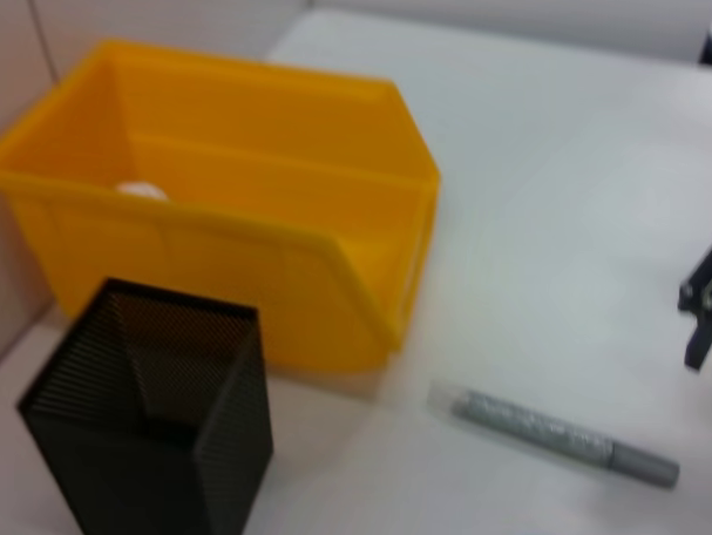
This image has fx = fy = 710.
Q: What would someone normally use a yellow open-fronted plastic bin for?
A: It is used for storing and sorting small parts or other items.
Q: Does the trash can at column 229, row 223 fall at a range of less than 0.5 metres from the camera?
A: Yep
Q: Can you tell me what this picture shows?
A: A slightly blurry view of a white surface holding a yellow-orange plastic bin, a black mesh holder and a grey marker-like stick.
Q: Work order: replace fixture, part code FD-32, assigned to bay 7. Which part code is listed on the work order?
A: FD-32
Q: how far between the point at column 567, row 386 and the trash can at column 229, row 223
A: 0.217 metres
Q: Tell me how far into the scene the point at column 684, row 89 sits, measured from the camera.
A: 0.650 metres
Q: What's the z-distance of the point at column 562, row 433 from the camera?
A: 0.376 metres
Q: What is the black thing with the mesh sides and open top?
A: A mesh pen holder
